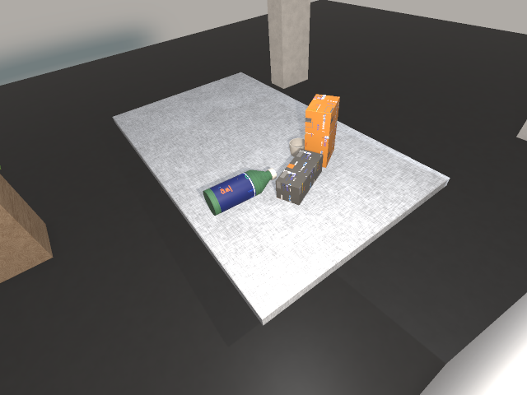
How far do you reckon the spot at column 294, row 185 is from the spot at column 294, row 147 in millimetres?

191 millimetres.

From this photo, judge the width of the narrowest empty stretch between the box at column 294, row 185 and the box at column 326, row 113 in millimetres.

12 millimetres.

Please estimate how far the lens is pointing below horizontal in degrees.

44 degrees.

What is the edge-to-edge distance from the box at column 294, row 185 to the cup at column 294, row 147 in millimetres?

35 millimetres.

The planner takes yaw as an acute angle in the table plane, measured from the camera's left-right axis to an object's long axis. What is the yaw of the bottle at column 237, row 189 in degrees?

32 degrees.

